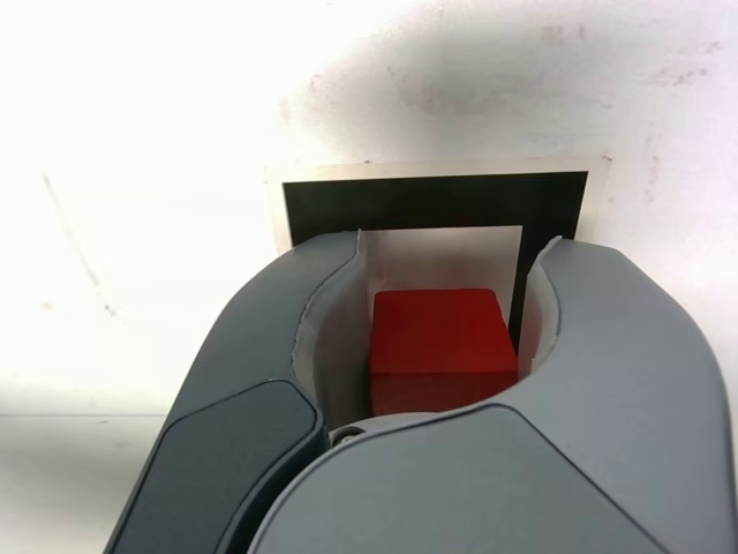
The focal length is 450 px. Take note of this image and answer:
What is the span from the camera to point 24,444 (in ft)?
0.74

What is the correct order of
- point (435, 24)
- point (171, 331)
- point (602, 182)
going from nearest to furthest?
1. point (435, 24)
2. point (602, 182)
3. point (171, 331)

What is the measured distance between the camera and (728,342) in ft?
0.58

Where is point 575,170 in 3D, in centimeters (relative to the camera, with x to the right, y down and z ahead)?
(6.7, -3.4, 14.2)

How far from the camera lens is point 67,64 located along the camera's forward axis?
13.0cm

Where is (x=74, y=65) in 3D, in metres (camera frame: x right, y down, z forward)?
(-0.085, -0.062, 0.130)

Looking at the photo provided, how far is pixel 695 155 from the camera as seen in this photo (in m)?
0.14

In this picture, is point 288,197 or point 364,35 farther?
point 288,197

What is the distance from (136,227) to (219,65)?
0.214ft

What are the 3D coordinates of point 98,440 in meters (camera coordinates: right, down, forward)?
(-0.133, 0.081, 0.222)

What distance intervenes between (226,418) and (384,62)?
4.10 inches

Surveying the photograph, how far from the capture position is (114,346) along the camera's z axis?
0.617 ft

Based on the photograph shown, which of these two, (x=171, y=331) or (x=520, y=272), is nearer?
(x=520, y=272)

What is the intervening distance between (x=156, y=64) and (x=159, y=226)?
0.05 m

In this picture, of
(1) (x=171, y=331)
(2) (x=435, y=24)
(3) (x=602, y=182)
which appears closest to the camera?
(2) (x=435, y=24)

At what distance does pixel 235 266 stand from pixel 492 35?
0.11 m

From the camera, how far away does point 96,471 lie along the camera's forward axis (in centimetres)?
23.6

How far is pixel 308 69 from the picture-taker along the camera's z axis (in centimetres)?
12.9

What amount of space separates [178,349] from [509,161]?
14.8 centimetres

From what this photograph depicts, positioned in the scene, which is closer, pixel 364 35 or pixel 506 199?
pixel 364 35

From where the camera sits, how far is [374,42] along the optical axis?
4.90 inches

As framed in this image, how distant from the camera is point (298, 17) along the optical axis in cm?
12.2
